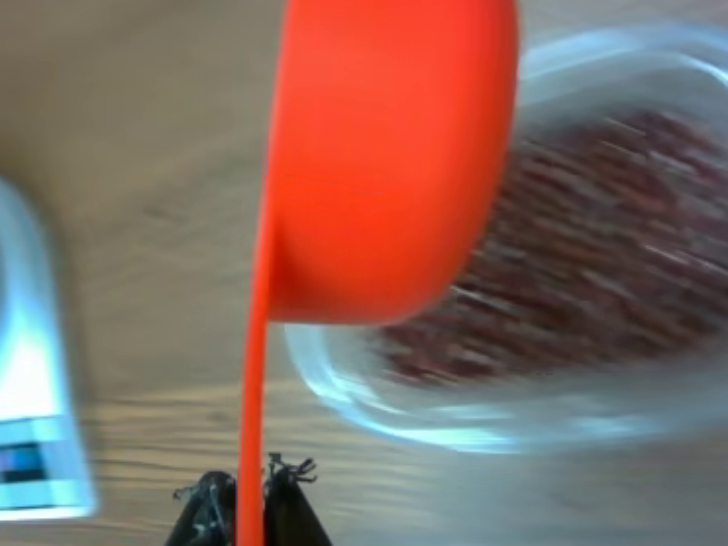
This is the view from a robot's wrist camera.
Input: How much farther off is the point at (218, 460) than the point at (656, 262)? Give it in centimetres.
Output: Close to 7.1 centimetres.
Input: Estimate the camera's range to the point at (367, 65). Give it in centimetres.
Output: I'd estimate 9.4 centimetres.
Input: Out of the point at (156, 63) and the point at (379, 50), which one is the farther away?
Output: The point at (156, 63) is deeper.
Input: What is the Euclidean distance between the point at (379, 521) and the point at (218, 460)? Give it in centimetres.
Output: About 8.8 centimetres.
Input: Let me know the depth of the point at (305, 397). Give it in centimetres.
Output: Close to 30.8 centimetres.
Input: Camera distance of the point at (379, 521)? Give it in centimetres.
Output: Its depth is about 29.7 centimetres.
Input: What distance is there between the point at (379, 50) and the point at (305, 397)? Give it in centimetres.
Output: It's about 23.5 centimetres.
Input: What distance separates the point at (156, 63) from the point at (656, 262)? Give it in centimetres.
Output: Approximately 25.7 centimetres.
